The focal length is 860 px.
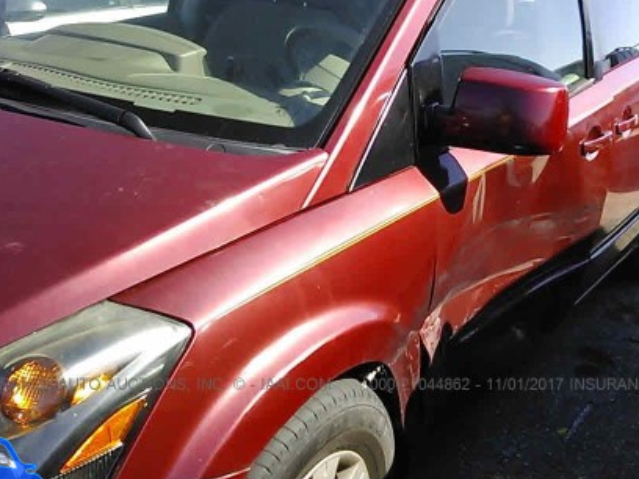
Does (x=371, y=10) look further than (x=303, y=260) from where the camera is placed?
Yes

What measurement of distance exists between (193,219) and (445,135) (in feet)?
2.45

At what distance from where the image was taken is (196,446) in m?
1.57

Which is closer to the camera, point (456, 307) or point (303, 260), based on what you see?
point (303, 260)

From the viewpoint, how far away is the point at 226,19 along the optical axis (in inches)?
93.4

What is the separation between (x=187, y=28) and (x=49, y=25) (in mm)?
414

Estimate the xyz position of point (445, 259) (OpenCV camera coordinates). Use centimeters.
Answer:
(33, 5, 225)

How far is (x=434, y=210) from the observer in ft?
7.07

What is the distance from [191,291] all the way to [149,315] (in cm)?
9

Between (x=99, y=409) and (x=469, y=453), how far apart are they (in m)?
1.81

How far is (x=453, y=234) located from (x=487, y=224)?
0.68 feet

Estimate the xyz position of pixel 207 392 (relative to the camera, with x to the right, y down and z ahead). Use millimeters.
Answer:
(-202, 276, 1584)

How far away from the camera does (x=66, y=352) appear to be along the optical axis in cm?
149

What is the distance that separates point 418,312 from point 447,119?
0.49m

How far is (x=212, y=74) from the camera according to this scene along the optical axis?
2218mm

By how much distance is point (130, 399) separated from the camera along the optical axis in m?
1.50

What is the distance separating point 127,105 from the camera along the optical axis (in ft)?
6.85

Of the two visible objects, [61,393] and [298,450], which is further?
[298,450]

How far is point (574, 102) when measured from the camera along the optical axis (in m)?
2.78

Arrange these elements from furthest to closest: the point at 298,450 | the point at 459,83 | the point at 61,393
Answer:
the point at 459,83 → the point at 298,450 → the point at 61,393

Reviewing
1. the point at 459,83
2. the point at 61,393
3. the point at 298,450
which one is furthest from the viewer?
the point at 459,83

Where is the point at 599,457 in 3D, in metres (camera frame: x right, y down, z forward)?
(0.98, 0.77, 3.02)

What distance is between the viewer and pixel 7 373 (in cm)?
145
